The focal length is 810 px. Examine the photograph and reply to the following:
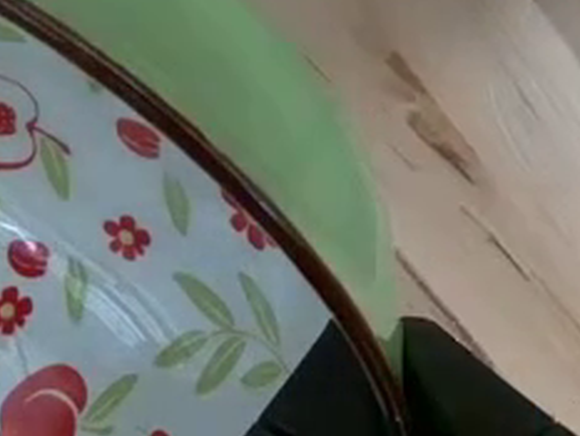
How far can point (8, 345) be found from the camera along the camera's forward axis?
153 mm

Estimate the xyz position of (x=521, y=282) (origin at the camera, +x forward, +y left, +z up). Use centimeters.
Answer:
(28.2, -8.2, -2.3)

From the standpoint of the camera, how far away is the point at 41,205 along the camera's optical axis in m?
0.147

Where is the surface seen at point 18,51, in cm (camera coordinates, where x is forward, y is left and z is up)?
(12.8, 4.3, 2.6)

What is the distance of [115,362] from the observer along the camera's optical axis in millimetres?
153

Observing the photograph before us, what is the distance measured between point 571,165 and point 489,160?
0.087 ft

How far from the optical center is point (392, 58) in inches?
10.46

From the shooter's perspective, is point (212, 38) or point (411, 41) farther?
point (411, 41)

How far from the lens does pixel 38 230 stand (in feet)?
0.490

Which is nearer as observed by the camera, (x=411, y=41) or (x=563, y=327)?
(x=411, y=41)

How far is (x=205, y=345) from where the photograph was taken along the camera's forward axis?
146 millimetres

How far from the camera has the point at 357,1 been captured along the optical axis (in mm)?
262

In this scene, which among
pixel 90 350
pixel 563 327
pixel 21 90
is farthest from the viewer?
pixel 563 327

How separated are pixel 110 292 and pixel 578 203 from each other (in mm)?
169

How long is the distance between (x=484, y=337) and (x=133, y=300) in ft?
0.591

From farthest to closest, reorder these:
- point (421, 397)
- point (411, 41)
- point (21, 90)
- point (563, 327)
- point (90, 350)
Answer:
point (563, 327)
point (411, 41)
point (90, 350)
point (21, 90)
point (421, 397)

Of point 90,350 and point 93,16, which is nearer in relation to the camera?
point 93,16

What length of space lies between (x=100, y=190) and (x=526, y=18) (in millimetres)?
156

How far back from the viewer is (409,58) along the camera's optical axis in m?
0.263

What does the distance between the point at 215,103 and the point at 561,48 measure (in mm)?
184

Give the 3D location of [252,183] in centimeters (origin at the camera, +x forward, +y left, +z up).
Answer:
(8.5, 0.4, 0.4)

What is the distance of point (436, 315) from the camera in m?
0.301

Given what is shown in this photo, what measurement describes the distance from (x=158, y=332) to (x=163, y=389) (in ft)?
0.035
